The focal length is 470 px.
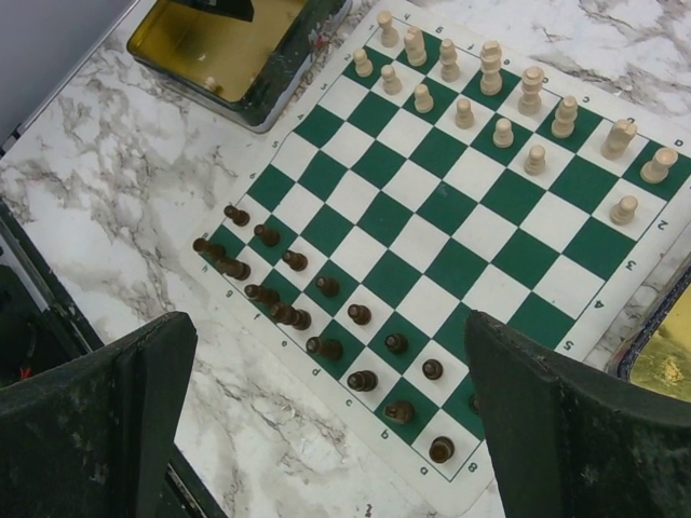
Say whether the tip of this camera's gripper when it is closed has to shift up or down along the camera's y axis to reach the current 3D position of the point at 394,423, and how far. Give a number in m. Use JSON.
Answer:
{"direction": "down", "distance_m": 0.106}

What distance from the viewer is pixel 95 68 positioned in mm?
566

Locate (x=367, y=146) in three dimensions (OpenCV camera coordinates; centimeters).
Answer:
(2.0, -10.2, 42.5)

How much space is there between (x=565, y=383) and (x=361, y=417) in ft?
0.987

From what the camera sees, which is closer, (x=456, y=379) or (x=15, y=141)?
(x=456, y=379)

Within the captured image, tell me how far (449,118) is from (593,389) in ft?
1.182

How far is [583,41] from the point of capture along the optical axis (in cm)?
39.2

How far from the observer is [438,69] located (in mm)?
423

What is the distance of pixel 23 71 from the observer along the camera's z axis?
1.915ft

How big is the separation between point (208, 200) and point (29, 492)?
412 mm

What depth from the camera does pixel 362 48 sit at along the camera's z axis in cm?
45.4

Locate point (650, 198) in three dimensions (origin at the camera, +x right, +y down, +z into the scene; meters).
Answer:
(0.225, -0.045, 0.344)

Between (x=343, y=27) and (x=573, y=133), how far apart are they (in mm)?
245

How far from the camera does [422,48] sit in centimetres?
41.5

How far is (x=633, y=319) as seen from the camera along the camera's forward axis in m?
0.328

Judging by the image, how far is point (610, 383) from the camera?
0.285 ft

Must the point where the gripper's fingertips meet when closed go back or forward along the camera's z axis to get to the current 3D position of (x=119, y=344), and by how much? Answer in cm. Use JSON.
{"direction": "back", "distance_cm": 3.9}

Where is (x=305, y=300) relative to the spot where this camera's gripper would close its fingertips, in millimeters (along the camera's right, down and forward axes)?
(-29, 16, 257)

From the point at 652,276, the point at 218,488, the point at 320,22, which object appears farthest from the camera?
the point at 320,22

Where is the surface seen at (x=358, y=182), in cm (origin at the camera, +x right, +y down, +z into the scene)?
(1.2, -6.7, 41.7)

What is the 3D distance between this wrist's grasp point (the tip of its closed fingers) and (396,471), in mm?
248

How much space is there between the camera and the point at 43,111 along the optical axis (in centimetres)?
57.5

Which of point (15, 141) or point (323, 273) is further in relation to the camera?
point (15, 141)

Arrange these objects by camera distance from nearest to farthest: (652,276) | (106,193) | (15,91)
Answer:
(652,276)
(106,193)
(15,91)

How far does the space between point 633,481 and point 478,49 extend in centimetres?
42.4

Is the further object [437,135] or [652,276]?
[437,135]

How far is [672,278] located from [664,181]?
74 millimetres
